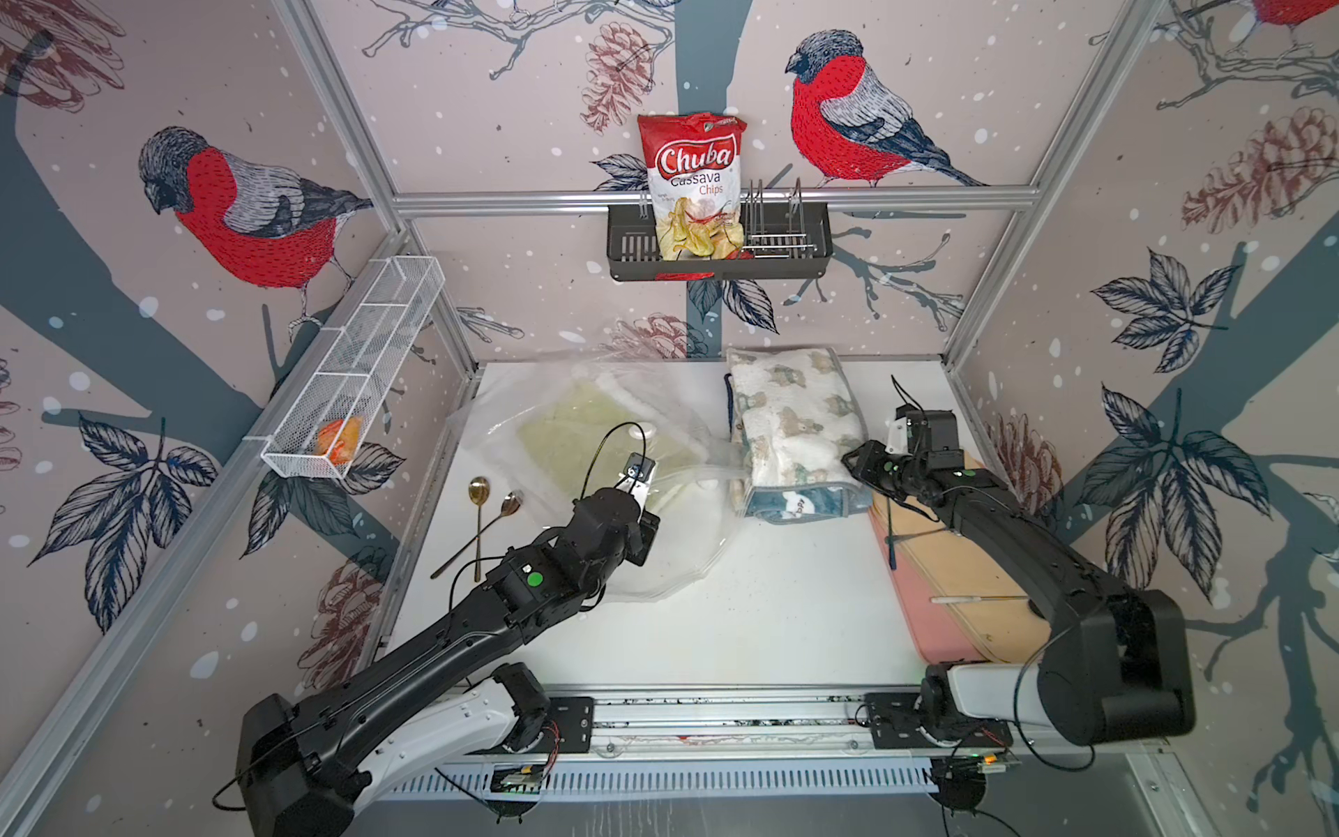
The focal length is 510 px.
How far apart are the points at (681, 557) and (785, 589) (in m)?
0.190
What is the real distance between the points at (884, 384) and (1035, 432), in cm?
30.7
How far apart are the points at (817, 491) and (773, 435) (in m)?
0.123
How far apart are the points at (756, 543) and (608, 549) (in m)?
0.445
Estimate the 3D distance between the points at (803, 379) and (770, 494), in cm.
25.4
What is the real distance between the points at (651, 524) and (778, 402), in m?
0.390
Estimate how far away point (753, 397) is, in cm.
96.5
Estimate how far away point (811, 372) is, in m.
1.032
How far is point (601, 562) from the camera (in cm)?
55.8
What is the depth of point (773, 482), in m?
0.866
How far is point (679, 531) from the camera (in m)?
0.952
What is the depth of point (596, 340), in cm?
123.7
